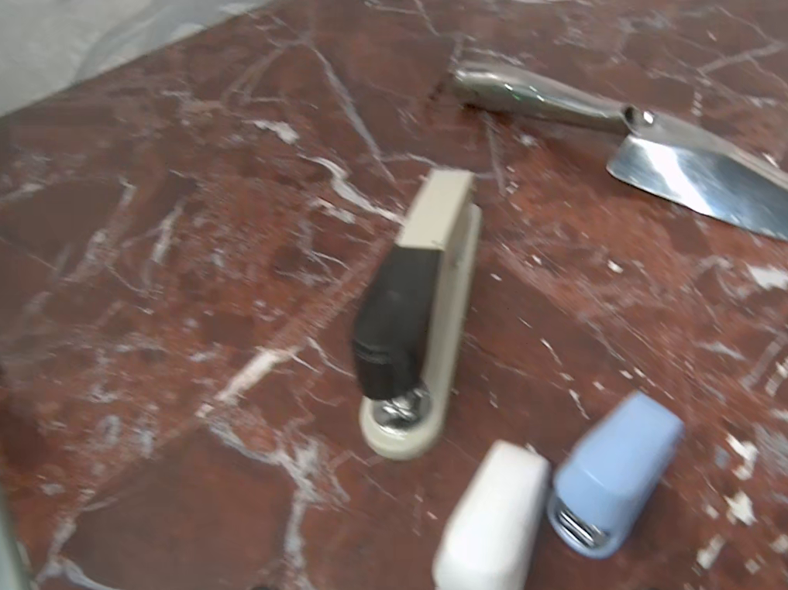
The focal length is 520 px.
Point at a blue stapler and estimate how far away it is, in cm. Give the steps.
Location: (609, 477)
Edges: (569, 544), (651, 398)
Span in the image = sqrt((651 - 569)**2 + (544 - 398)**2) = 167 px
Real span ~ 6.1 cm
Depth = focal length * real span / span in the image = 520 * 6.1 / 167 = 19.0 cm
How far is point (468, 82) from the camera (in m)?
0.381
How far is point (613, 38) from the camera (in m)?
0.447
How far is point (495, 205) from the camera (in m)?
0.327
